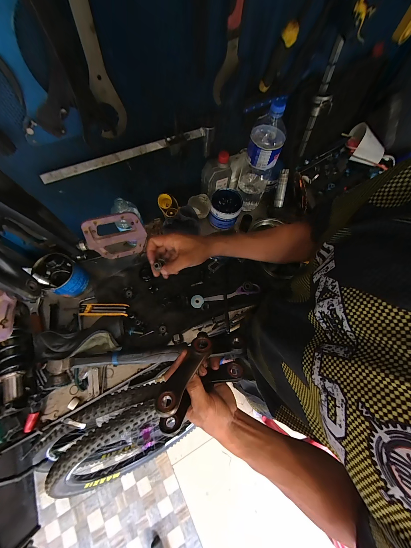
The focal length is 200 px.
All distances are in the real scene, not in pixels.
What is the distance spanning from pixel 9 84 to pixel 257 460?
2.171 ft

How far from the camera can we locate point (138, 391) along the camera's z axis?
2.382ft

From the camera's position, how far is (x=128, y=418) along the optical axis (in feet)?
2.136

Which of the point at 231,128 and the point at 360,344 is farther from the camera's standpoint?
the point at 231,128

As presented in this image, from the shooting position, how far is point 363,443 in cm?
17.6

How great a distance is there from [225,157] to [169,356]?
558 millimetres

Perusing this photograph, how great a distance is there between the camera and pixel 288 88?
478 mm

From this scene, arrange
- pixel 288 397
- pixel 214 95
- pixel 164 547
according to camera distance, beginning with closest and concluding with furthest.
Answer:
pixel 288 397
pixel 214 95
pixel 164 547

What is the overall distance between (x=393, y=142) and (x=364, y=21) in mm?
391

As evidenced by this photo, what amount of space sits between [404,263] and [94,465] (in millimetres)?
1376

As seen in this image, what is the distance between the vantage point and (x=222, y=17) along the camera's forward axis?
345 millimetres

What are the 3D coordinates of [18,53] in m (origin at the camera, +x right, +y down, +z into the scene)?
(-0.256, -0.302, 0.270)

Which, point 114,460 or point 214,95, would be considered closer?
point 214,95

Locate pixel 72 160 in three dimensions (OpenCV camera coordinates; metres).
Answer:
(-0.269, -0.230, 0.399)

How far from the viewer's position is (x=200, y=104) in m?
0.452

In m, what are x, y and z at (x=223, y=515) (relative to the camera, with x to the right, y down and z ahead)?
(0.094, 1.278, 1.044)

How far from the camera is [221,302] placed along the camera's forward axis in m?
0.570

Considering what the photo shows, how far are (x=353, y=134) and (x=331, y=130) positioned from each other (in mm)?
108

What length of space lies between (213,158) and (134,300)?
0.472 m

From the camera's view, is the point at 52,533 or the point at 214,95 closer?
the point at 214,95

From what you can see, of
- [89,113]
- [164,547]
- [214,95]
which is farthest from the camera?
[164,547]

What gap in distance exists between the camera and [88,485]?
85.0 centimetres

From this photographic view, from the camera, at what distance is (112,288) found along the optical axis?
1.904 ft
